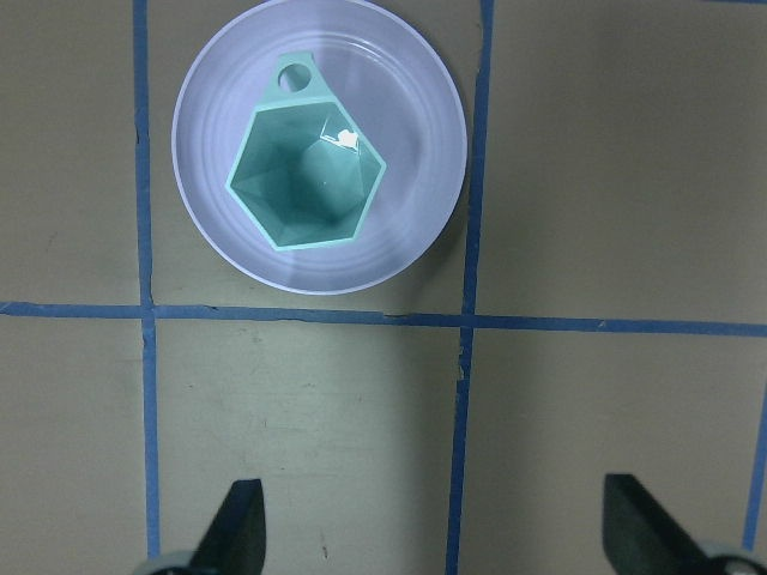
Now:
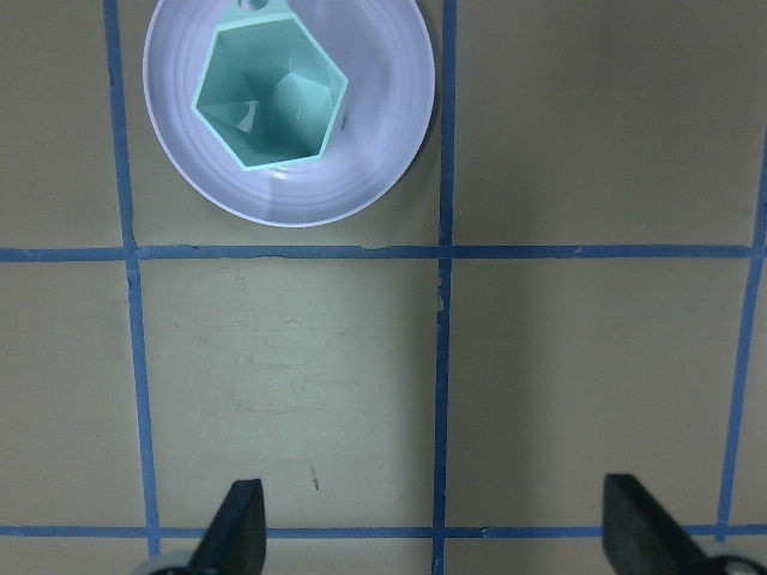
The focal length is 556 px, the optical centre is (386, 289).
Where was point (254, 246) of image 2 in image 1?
[274, 308]
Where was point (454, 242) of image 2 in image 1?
[477, 311]
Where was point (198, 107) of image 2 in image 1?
[231, 185]
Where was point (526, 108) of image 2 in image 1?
[554, 182]
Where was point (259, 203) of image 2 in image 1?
[281, 267]
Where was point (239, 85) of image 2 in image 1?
[270, 155]
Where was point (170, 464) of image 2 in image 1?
[176, 526]
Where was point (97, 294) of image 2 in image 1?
[111, 351]
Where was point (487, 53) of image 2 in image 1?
[517, 127]
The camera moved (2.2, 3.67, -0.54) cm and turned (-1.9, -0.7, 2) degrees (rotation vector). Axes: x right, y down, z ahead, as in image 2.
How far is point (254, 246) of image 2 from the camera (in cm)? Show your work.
In image 1: (274, 308)
Lens distortion: small
Without the rotation = (274, 308) rotated by (1.9, 0.7, -2) degrees = (282, 293)
Parallax in y = 293 - 246 = 47 px
Pixels from centre = 293 - 289 = 4 px
Depth = (focal length * move down - pixels from centre * move ahead) / parallax = (556 * 3.67 - 4 * (-0.54)) / 47 = (2040.52 - (-2.16)) / 47 = 2042.68 / 47 = 43.5 cm
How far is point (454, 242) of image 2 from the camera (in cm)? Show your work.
In image 1: (477, 311)
Lens distortion: small
Without the rotation = (477, 311) rotated by (1.9, 0.7, -2) degrees = (484, 289)
Parallax in y = 289 - 242 = 47 px
Pixels from centre = 289 - 289 = 0 px
Depth = (focal length * move down - pixels from centre * move ahead) / parallax = (556 * 3.67 - 0 * (-0.54)) / 47 = (2040.52 - 0) / 47 = 2040.52 / 47 = 43.4 cm
